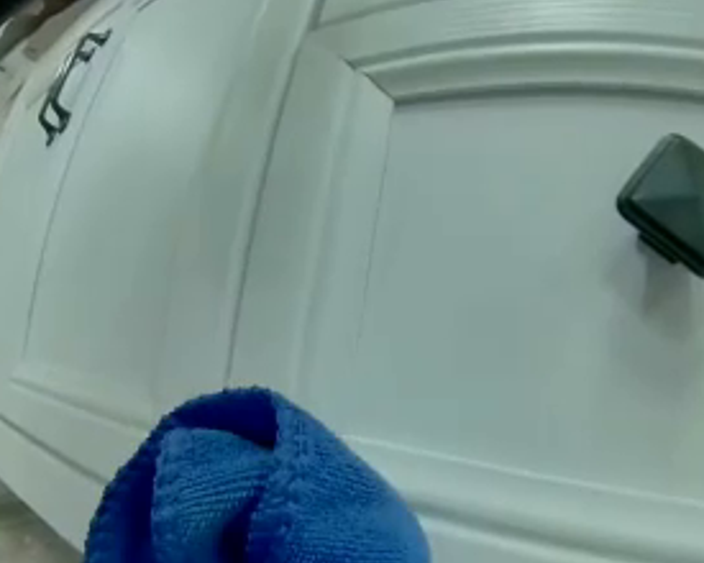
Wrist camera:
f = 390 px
Q: Which lies at the greater depth: point (439, 167) or point (154, 57)?
(A) point (154, 57)
(B) point (439, 167)
A: A
Q: In terms of distance to the camera, which is greater: point (623, 420) or point (451, 259)?
(A) point (623, 420)
(B) point (451, 259)
A: B
Q: how far is it point (623, 420) to point (154, 57)
(A) 36.4 cm
(B) 67.1 cm
A: A
